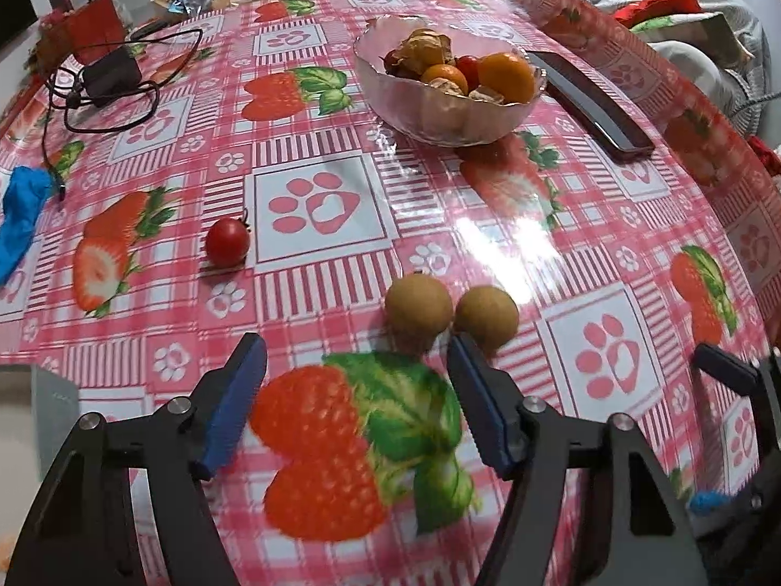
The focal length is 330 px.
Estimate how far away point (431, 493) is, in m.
0.100
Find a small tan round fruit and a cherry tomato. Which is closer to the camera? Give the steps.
Small tan round fruit: pixel (485, 313), depth: about 11.7 cm
Cherry tomato: pixel (227, 242), depth: about 14.3 cm
Depths: 11.7 < 14.3
Closer to the camera: small tan round fruit
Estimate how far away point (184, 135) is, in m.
0.210
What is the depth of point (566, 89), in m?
0.231
